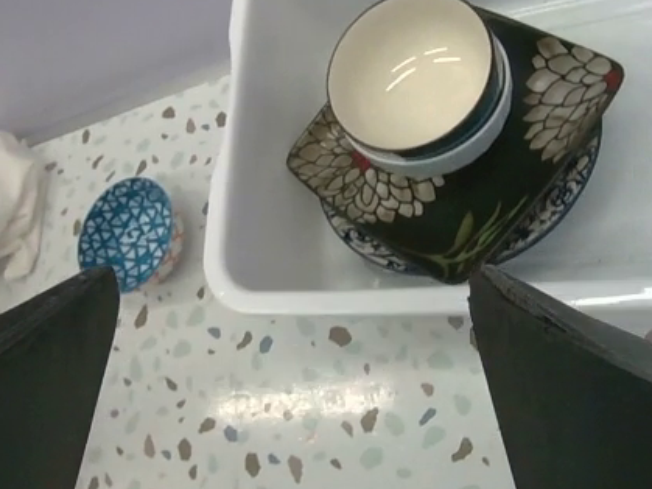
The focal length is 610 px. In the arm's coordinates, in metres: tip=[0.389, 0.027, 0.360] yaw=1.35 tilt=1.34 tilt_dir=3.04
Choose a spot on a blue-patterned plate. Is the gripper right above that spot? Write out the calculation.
Blue-patterned plate: at (364, 239)
Where the gripper would land: (526, 414)
Gap right in the image ≈ -0.089 m
Gap up in the image ≈ 0.126 m
Image right, in the arm's axes = (cos(yaw), sin(yaw)) = (cos(1.35), sin(1.35)) = (0.219, 0.976)
Image up, in the arm's axes = (-sin(yaw), cos(yaw)) = (-0.976, 0.219)
Move = gap right × image right + gap up × image up = -0.089 × (0.219, 0.976) + 0.126 × (-0.976, 0.219) = (-0.142, -0.059) m
Target = tip + move = (0.389, 0.027) + (-0.142, -0.059) = (0.247, -0.032) m
Distance to move = √((-0.142)² + (-0.059)²) = 0.154 m
Lined up (within 0.02 m)? 0.154 ≥ 0.02, so no
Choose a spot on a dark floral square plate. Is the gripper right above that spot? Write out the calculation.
Dark floral square plate: at (531, 173)
Where the gripper would land: (526, 414)
Gap right in the image ≈ 0.038 m
Gap up in the image ≈ 0.148 m
Image right, in the arm's axes = (cos(yaw), sin(yaw)) = (cos(1.35), sin(1.35)) = (0.219, 0.976)
Image up, in the arm's axes = (-sin(yaw), cos(yaw)) = (-0.976, 0.219)
Move = gap right × image right + gap up × image up = 0.038 × (0.219, 0.976) + 0.148 × (-0.976, 0.219) = (-0.136, 0.069) m
Target = tip + move = (0.389, 0.027) + (-0.136, 0.069) = (0.253, 0.096) m
Distance to move = √((-0.136)² + 0.069²) = 0.153 m
Lined up (within 0.02 m)? 0.153 ≥ 0.02, so no
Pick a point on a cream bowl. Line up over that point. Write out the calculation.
Cream bowl: at (416, 77)
Where the gripper would land: (526, 414)
Gap right in the image ≈ -0.014 m
Gap up in the image ≈ 0.193 m
Image right, in the arm's axes = (cos(yaw), sin(yaw)) = (cos(1.35), sin(1.35)) = (0.219, 0.976)
Image up, in the arm's axes = (-sin(yaw), cos(yaw)) = (-0.976, 0.219)
Move = gap right × image right + gap up × image up = -0.014 × (0.219, 0.976) + 0.193 × (-0.976, 0.219) = (-0.191, 0.029) m
Target = tip + move = (0.389, 0.027) + (-0.191, 0.029) = (0.198, 0.056) m
Distance to move = √((-0.191)² + 0.029²) = 0.193 m
Lined up before moving (within 0.02 m)? 0.193 ≥ 0.02, so no
